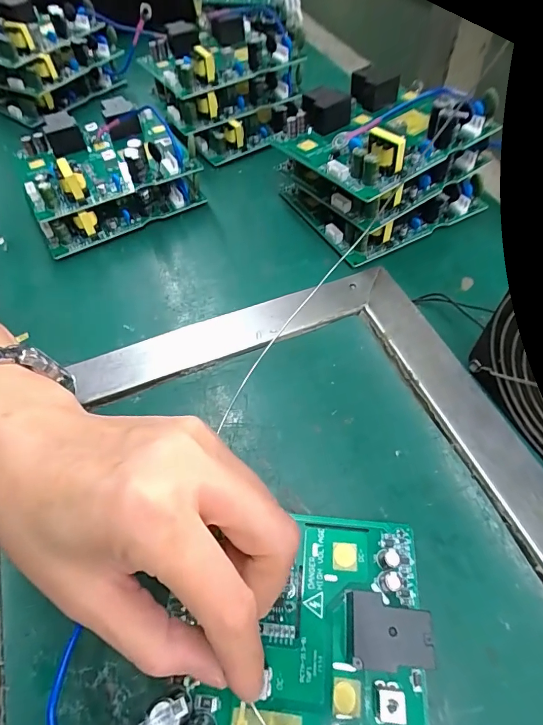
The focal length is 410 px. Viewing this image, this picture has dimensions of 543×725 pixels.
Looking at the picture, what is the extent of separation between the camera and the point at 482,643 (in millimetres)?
178

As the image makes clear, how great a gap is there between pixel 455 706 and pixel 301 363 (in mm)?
177

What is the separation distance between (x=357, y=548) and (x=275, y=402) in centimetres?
9.1

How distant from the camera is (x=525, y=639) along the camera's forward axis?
177 mm

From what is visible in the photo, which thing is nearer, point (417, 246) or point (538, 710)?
point (538, 710)

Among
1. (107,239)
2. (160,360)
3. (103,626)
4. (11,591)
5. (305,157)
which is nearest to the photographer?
(103,626)

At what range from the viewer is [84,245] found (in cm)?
31.5

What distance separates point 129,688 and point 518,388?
22.9cm

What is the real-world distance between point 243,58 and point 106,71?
0.603 ft

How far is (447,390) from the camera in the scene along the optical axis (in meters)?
0.237

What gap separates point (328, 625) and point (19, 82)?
539mm

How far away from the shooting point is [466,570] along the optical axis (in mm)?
193

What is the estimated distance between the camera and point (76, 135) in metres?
0.339

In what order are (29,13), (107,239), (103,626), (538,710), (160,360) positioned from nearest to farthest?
(103,626)
(538,710)
(160,360)
(107,239)
(29,13)

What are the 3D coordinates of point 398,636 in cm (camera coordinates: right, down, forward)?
(5.0, 10.8, 16.0)

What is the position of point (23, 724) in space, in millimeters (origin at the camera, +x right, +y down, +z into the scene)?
(-103, 149, 167)

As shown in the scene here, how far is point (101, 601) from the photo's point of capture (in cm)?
13.5

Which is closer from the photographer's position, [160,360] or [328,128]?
[160,360]

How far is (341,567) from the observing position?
192 millimetres

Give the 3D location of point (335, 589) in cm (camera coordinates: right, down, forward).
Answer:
(2.9, 10.5, 18.7)

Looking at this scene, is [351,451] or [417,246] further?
[417,246]

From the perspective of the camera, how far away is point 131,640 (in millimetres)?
136

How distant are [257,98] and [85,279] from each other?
9.36 inches
